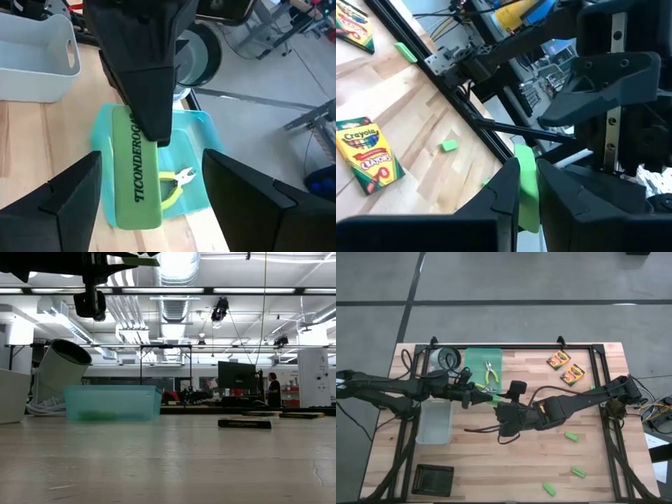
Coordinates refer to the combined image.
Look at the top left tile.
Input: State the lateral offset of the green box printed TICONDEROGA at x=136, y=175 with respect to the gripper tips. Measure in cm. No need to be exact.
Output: 1 to the left
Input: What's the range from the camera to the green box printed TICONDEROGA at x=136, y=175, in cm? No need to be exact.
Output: 11
